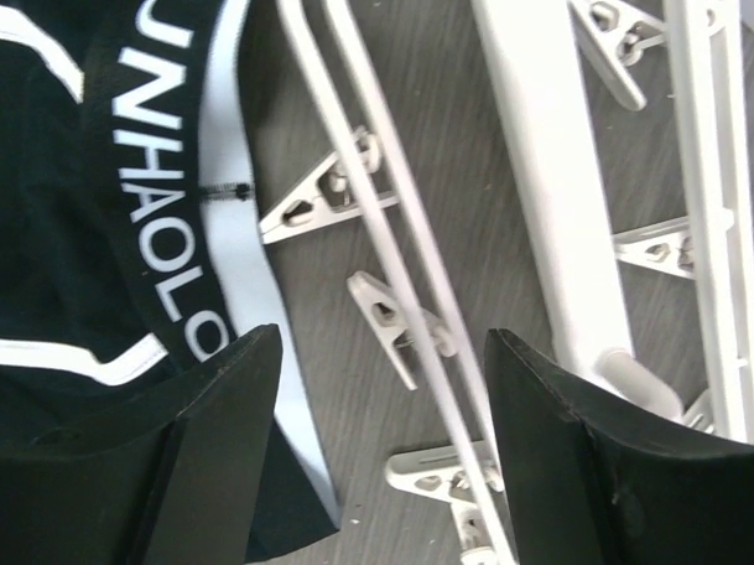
The white clip seen at (372, 295): nearer than 80 millimetres to the end effector's fingertips? Answer yes or no.
=> yes
